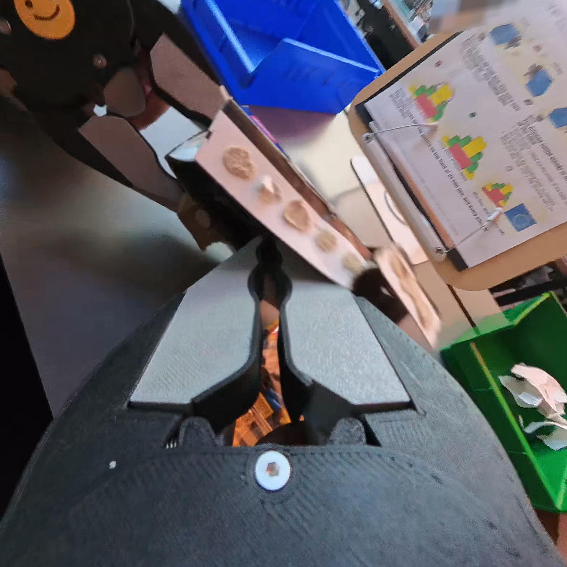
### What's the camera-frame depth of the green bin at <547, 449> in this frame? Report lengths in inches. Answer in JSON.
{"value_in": 18.6}

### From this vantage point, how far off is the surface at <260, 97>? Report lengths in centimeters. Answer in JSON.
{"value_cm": 40.6}

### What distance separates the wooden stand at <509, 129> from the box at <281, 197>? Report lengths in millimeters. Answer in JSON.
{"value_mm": 445}

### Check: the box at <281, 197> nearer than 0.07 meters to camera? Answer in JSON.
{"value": false}

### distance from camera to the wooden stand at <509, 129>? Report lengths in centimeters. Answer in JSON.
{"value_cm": 38.6}

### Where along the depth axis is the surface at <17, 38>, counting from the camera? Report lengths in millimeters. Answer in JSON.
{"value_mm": 136}

